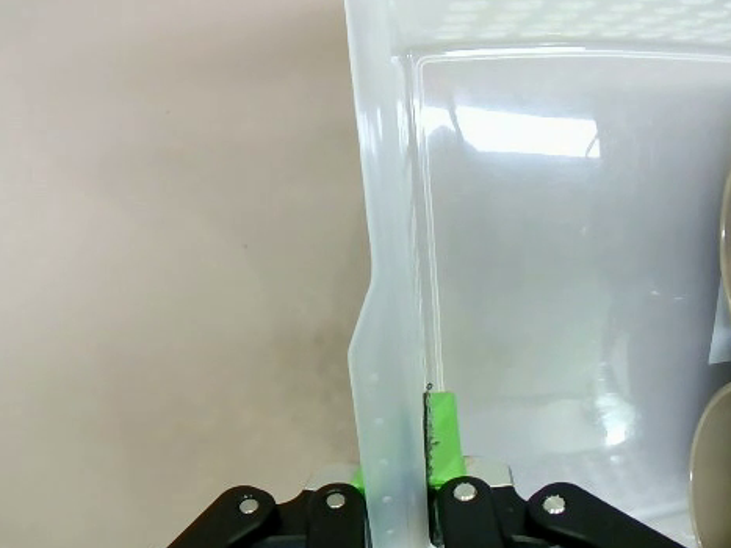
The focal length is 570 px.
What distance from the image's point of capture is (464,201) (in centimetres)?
17.1

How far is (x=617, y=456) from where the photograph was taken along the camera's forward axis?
0.192m

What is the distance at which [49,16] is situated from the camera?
173 millimetres

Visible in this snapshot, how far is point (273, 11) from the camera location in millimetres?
169

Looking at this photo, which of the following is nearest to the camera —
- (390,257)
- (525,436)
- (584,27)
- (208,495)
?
(390,257)

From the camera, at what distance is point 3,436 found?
23.2cm

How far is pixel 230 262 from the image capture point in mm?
195

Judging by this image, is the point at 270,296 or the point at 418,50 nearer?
the point at 418,50

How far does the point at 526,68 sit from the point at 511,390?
0.349ft

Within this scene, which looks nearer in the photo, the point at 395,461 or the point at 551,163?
the point at 395,461

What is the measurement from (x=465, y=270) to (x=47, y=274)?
161mm

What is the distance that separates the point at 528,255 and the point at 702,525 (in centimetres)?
11.7

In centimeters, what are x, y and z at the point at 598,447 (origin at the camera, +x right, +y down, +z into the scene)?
(8.6, 6.4, 19.1)

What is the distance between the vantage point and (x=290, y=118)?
17.9 cm

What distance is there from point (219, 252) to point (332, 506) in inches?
4.46

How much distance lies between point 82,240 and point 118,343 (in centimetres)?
4.3

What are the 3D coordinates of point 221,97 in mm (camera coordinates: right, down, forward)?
(-48, -58, 178)

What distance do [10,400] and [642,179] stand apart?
27.6cm

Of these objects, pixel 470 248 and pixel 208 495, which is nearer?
pixel 470 248

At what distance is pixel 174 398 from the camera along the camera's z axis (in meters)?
0.214

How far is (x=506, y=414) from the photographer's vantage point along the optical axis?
19.1cm

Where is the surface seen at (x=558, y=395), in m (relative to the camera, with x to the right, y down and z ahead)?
(0.067, 0.042, 0.187)

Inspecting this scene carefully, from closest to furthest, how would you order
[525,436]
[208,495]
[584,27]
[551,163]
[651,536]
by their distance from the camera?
[651,536] < [584,27] < [551,163] < [525,436] < [208,495]
